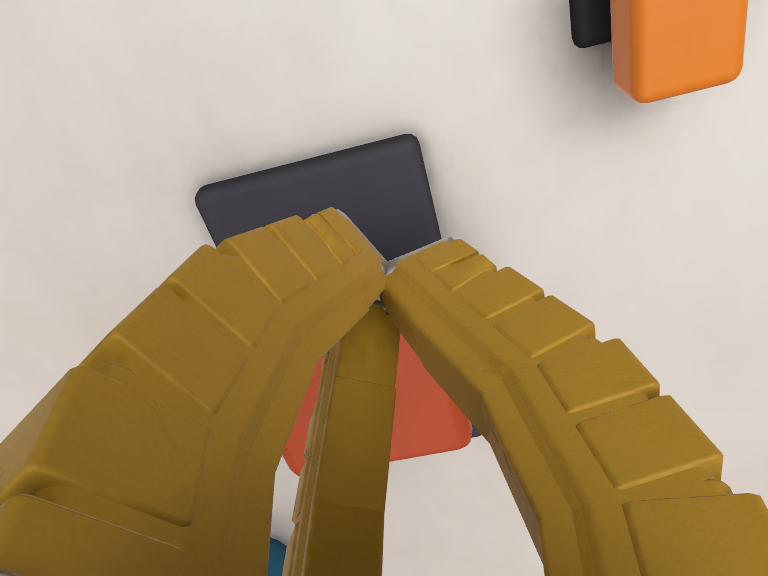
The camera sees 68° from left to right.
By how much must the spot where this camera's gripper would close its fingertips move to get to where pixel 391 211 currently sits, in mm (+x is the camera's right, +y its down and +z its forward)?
(5, -33, 109)

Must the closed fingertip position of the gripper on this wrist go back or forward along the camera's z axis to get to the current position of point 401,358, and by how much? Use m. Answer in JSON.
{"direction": "forward", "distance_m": 0.093}

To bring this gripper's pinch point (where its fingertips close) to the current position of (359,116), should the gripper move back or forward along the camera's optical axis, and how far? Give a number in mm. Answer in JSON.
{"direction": "forward", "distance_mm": 96}

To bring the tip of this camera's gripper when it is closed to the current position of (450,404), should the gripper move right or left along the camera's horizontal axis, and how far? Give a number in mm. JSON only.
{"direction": "right", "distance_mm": 30}

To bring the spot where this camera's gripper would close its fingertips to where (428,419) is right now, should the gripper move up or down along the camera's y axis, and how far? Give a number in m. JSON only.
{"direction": "down", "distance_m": 0.057}

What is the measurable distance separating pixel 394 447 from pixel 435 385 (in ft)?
0.136

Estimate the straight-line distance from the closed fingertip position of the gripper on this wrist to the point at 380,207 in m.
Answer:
0.113

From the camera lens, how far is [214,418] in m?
0.062

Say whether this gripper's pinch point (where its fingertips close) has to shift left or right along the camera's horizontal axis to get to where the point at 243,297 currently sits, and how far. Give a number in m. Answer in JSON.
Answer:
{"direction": "left", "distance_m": 0.018}

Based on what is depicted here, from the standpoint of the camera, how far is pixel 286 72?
22.3 centimetres

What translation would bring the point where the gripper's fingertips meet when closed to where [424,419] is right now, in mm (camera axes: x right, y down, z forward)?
(19, 57, 112)

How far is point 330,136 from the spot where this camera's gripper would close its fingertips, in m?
0.121

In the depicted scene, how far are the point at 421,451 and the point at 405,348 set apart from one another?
0.061 metres

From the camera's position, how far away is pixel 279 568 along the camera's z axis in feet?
1.232

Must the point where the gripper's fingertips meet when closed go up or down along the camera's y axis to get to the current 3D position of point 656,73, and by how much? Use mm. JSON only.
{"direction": "up", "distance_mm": 69}

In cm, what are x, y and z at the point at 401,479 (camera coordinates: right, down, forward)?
(1.1, 12.0, 35.7)

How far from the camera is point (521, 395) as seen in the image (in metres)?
0.086

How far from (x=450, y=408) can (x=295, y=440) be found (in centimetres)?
7.1

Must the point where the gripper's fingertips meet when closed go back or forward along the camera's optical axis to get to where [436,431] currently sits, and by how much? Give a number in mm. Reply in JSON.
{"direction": "forward", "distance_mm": 116}

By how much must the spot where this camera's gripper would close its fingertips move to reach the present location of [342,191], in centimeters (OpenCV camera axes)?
(-1.6, -4.1, 10.4)
